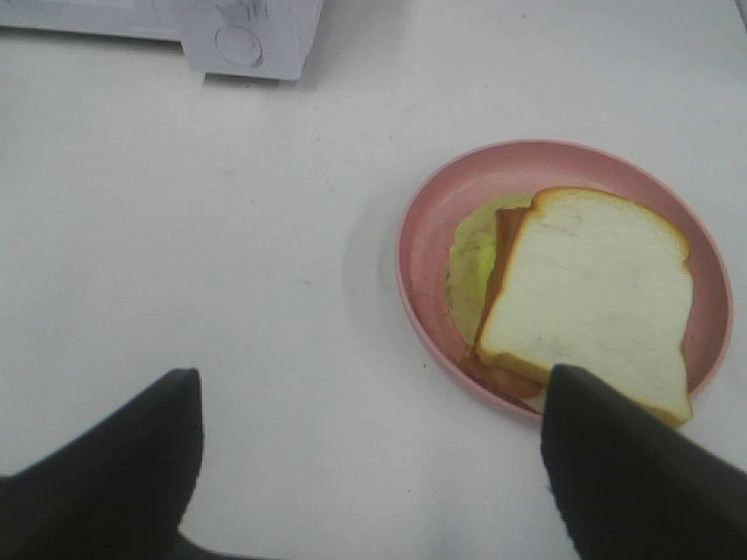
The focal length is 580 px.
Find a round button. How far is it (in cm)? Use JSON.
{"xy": [237, 43], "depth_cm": 45.2}
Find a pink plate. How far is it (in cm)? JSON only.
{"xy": [525, 166], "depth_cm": 43.0}
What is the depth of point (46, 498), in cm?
7.2
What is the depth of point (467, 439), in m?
0.341
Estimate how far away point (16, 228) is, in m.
0.416
